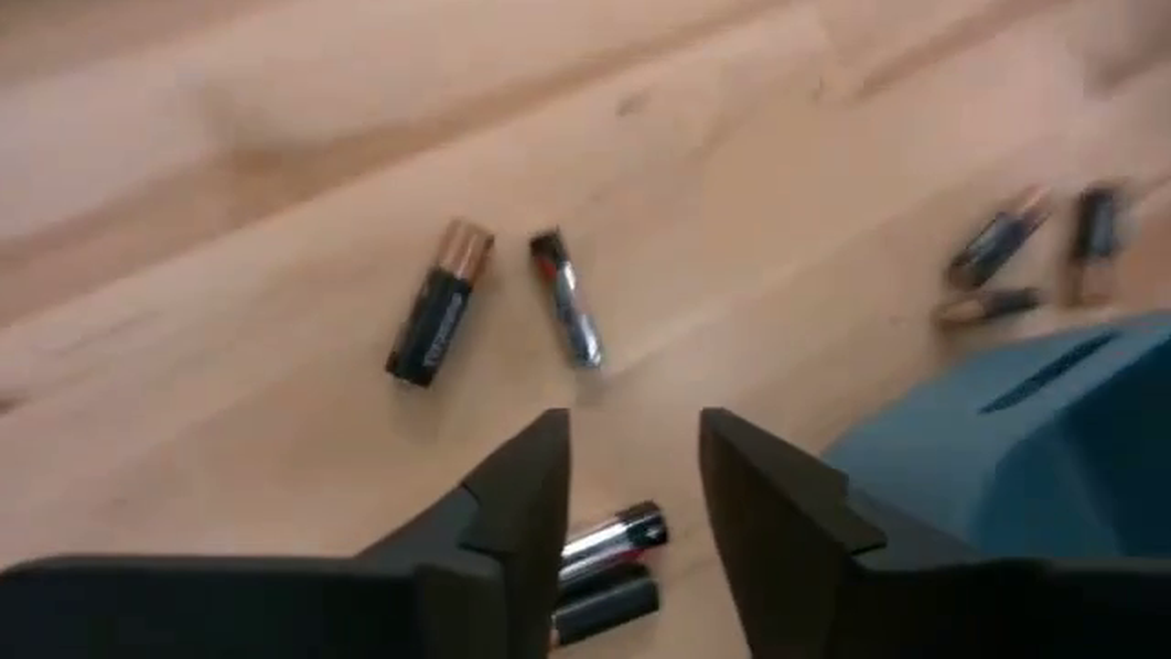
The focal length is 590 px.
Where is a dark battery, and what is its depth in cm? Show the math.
Location: (465, 246)
Opposite edges: (406, 379), (475, 226)
Apparent size = sqrt((475 - 406)^2 + (379 - 226)^2) = 168 px
Actual size ≈ 4.9 cm
Depth = focal length * actual size / apparent size = 590 * 4.9 / 168 = 17.2 cm
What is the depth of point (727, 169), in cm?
21.1
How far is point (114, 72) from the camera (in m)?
0.17
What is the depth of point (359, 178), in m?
0.18
